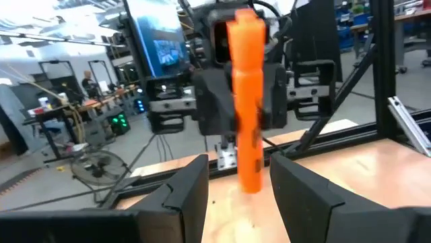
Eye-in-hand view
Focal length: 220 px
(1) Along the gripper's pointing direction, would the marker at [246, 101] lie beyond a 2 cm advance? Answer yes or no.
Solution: Yes
